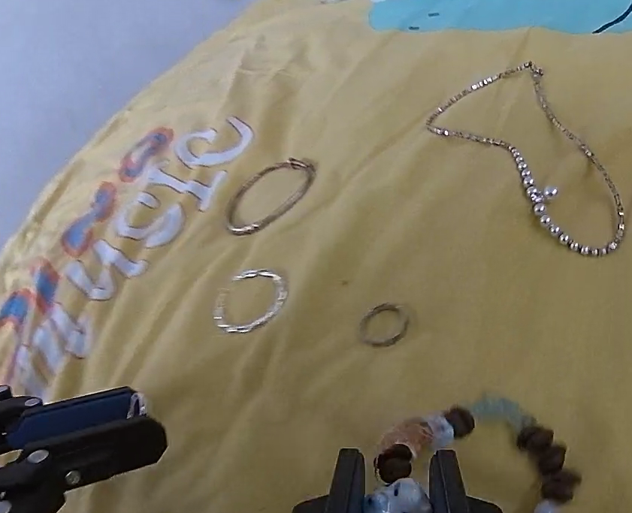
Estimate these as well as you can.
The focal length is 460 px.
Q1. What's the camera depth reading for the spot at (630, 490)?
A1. 10.2 centimetres.

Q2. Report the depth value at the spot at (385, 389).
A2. 17.0 centimetres.

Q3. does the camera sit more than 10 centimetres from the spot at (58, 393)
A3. Yes.

